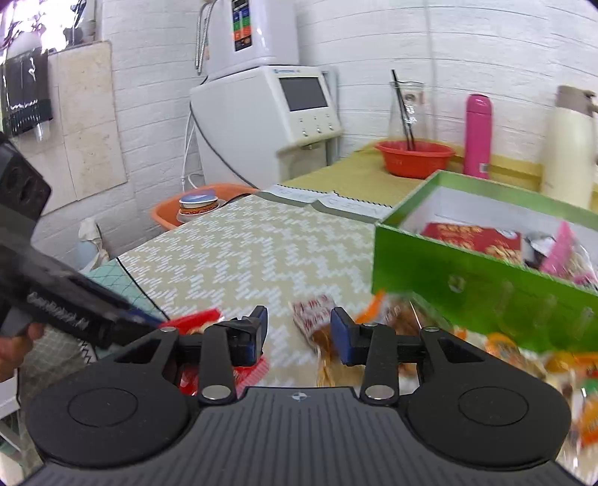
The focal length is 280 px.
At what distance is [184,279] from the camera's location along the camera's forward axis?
0.29 m

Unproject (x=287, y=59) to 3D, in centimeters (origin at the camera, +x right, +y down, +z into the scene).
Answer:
(-3.3, -50.5, 64.7)

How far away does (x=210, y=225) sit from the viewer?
1.362 feet

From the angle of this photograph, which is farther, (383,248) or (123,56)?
(123,56)

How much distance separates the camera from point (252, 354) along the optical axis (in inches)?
3.62

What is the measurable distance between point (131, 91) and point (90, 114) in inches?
6.59

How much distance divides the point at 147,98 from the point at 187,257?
2.597 ft

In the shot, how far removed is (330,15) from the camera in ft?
2.03

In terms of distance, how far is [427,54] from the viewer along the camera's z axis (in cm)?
52.4

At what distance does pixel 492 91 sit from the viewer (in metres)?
0.46

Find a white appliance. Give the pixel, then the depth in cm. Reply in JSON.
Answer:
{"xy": [268, 116], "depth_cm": 64.0}

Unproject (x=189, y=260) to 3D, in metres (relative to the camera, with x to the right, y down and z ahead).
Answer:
(-0.137, 0.021, 0.325)

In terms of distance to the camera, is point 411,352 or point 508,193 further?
point 508,193

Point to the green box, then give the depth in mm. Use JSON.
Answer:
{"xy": [467, 277], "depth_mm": 172}

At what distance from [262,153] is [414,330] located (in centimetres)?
65.3

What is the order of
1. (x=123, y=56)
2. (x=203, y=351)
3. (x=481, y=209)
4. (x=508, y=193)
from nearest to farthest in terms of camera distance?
1. (x=203, y=351)
2. (x=508, y=193)
3. (x=481, y=209)
4. (x=123, y=56)

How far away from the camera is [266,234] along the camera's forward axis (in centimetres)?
36.4

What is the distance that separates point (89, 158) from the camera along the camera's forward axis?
0.69 meters

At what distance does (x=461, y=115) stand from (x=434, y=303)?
1.883ft

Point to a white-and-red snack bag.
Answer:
[311, 310]
